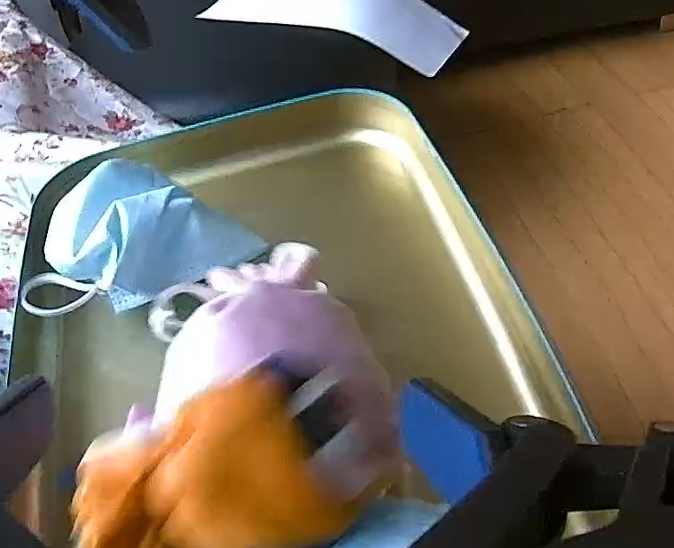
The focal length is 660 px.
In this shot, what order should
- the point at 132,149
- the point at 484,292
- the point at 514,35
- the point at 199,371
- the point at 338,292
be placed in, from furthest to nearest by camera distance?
the point at 514,35 → the point at 132,149 → the point at 338,292 → the point at 484,292 → the point at 199,371

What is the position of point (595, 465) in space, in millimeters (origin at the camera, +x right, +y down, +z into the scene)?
(41, 30, 94)

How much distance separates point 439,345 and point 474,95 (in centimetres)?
78.6

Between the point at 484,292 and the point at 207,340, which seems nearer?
the point at 207,340

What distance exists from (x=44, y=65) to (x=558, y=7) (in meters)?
0.788

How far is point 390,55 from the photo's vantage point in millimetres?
600

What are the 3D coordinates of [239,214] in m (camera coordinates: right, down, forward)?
(-0.049, -0.030, 0.328)

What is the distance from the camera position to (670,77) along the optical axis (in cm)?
98.0

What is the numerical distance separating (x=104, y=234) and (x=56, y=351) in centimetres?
5.8

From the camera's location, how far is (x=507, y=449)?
0.330ft

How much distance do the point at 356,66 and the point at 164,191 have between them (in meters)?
0.353

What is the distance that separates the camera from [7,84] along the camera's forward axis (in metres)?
0.443

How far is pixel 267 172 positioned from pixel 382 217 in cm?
6.9

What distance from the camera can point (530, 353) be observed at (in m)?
0.236

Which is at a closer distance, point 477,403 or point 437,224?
point 477,403

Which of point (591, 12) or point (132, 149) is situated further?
point (591, 12)

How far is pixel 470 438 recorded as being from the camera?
10.9cm

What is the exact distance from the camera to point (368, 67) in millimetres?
583

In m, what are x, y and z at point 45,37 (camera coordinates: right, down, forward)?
(-0.264, -0.217, 0.539)

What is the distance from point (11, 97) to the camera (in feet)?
1.419

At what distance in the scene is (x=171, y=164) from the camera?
338mm

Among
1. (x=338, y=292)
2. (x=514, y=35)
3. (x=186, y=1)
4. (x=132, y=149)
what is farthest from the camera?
(x=514, y=35)

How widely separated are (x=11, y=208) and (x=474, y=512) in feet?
1.075
